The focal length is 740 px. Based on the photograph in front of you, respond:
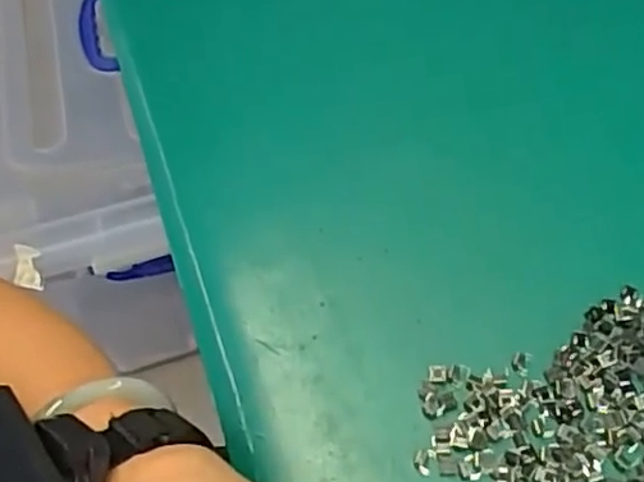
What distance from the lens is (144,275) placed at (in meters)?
0.846

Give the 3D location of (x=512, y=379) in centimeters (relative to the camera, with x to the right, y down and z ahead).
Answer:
(7.7, 5.4, 29.2)

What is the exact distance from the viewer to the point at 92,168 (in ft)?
2.695

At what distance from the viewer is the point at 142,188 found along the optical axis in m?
0.798

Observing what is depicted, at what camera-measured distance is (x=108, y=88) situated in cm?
90.3

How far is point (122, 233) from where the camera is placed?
0.780 m

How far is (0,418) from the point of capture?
0.858 ft

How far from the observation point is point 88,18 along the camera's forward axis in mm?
950

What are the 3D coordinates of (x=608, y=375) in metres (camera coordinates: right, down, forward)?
(0.115, 0.053, 0.289)

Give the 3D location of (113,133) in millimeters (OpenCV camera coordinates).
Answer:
(-229, -123, 857)

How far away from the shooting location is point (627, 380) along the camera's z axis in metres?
0.288

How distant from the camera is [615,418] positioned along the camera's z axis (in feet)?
0.923
